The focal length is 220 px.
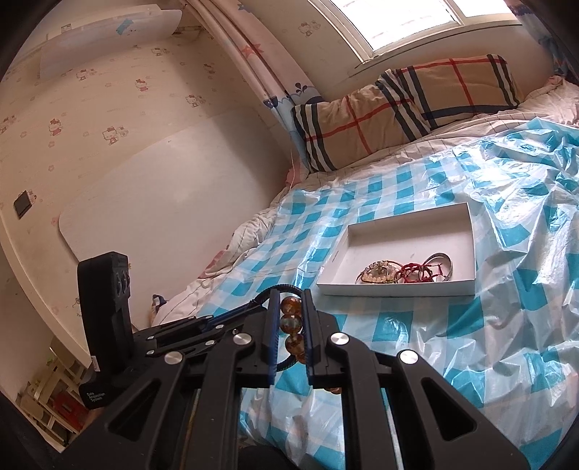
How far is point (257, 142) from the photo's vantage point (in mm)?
1281

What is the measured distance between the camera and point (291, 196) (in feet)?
3.127

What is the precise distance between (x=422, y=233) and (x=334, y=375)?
0.416 metres

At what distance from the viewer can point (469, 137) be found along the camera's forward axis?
0.529 metres

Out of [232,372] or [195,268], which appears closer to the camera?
[232,372]

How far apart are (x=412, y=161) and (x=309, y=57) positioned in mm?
844

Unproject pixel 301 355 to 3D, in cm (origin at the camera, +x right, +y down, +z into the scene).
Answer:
(0.6, 6.2, 11.2)

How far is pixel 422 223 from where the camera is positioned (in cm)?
40.1

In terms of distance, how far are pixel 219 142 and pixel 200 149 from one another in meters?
0.130

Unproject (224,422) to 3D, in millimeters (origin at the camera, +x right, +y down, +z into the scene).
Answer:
(-17, 46, 41)

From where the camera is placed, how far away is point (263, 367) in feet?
0.227

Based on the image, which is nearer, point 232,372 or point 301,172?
point 232,372

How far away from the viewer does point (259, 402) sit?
0.273m

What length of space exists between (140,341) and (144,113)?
3.769 ft

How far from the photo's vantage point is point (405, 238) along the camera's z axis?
415 mm

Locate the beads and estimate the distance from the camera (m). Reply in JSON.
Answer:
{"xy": [290, 320], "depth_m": 0.115}

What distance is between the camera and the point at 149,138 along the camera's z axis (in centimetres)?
81.4
